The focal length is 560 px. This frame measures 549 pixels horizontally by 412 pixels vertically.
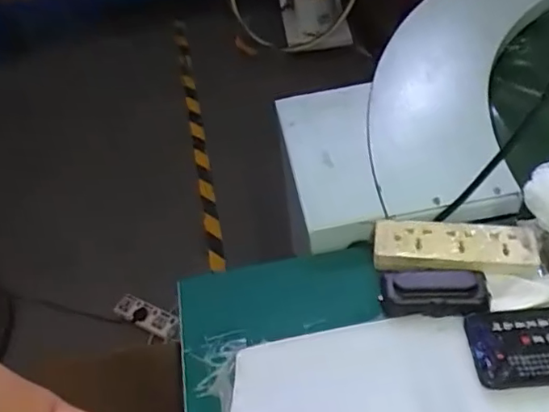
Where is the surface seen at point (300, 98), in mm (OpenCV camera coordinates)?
(38, -155, 809)

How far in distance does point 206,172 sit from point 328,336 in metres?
1.459

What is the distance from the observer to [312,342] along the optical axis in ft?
1.866

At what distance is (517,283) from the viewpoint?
22.84 inches

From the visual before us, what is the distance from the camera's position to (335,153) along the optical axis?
82.2 cm

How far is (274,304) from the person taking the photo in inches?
24.15

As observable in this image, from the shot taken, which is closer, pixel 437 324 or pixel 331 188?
pixel 437 324

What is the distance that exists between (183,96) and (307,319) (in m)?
1.890

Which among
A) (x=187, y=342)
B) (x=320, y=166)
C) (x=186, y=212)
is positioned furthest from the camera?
(x=186, y=212)

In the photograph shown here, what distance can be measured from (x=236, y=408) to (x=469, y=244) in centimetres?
29.8

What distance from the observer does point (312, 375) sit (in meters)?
0.540

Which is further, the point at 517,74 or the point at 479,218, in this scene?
the point at 517,74

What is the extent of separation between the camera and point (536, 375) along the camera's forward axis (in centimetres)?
51.8

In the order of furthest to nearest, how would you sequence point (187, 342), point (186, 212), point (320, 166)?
point (186, 212) > point (320, 166) > point (187, 342)

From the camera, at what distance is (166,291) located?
7.076 ft

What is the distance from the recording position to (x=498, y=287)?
1.916 feet

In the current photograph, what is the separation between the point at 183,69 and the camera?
8.487ft

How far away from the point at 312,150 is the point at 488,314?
0.356 meters

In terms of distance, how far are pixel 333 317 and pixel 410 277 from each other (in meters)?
0.093

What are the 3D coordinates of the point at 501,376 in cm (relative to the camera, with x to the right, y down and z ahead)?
(21.2, 15.9, 52.1)

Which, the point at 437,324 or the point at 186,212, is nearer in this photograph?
the point at 437,324

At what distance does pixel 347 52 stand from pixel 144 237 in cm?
110.4

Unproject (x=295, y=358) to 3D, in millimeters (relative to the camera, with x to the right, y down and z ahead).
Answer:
(21, 151, 556)
